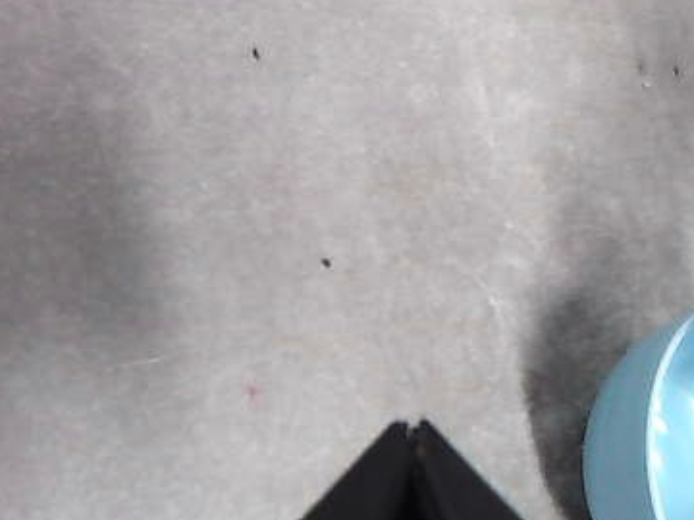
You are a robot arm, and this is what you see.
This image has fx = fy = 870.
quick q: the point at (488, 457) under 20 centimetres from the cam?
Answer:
No.
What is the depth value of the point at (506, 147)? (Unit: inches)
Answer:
13.4 inches.
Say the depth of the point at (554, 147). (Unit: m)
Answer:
0.355 metres.
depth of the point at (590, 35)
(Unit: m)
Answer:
0.383 metres.
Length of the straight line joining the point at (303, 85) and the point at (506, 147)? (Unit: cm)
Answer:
8.8 centimetres.
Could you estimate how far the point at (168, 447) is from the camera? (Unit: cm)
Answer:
25.0 centimetres.
